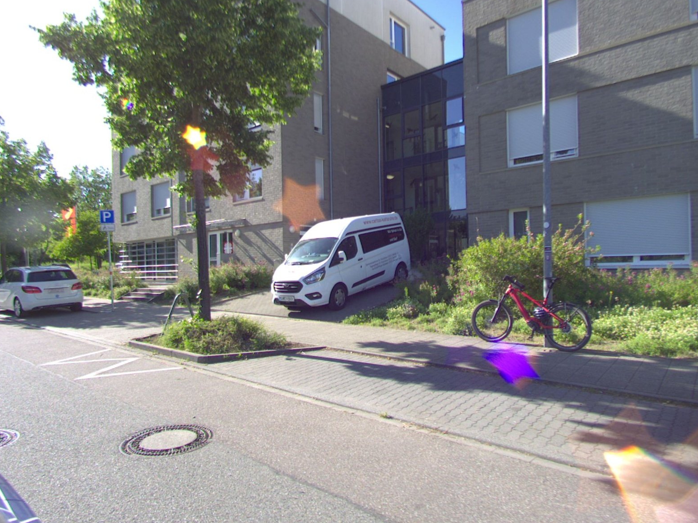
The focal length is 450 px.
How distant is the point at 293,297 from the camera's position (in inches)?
449

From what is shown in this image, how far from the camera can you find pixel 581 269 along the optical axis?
1074 centimetres

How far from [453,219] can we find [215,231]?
36.5ft

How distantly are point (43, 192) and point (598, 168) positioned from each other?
1937cm

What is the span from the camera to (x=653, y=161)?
11.6m

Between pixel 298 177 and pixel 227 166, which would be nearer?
pixel 227 166

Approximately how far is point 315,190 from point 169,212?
9530 millimetres

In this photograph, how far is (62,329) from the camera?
1124cm

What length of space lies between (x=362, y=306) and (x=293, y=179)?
27.1 ft

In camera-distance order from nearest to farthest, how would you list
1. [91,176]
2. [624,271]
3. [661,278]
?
1. [661,278]
2. [624,271]
3. [91,176]

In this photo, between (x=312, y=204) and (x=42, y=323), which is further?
(x=312, y=204)

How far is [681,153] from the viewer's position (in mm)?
11185

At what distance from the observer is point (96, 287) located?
21240 millimetres

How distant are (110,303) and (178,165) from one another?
396 inches

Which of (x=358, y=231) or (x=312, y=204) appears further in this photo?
(x=312, y=204)

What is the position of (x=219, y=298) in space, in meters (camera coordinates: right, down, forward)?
(-4.63, 1.29, 15.91)

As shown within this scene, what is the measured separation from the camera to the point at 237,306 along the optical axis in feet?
46.8

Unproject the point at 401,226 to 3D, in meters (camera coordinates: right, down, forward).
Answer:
(1.75, -1.13, 14.80)

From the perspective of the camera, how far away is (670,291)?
910 centimetres

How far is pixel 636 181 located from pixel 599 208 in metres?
1.09

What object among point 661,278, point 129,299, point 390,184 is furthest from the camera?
point 390,184

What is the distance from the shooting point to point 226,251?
67.8 ft

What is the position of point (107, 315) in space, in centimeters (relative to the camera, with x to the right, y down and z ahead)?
(-740, 160, 1365)
